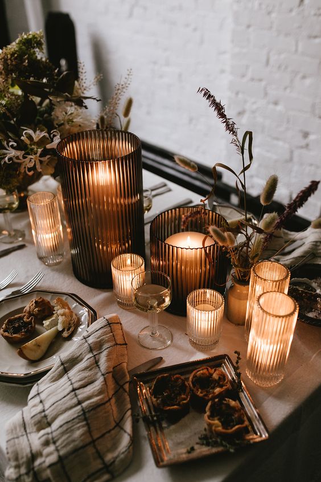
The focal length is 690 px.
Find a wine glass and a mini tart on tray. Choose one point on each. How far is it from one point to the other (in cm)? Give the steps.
Wine glass: pixel (152, 305), depth ≈ 110.7 cm
Mini tart on tray: pixel (171, 395), depth ≈ 102.9 cm
Offset across the image ≈ 13.1 cm
Depth offset = 110.7 - 102.9 = 7.8 cm
Total distance = √(offset across the image² + depth offset²) = √(13.1² + 7.8²) = 15.2 cm
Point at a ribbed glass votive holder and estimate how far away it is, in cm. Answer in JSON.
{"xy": [101, 200], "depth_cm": 119.3}
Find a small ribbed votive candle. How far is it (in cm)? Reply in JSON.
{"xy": [270, 338], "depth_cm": 102.5}
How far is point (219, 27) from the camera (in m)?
2.06
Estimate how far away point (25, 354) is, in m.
1.10
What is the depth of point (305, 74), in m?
1.76
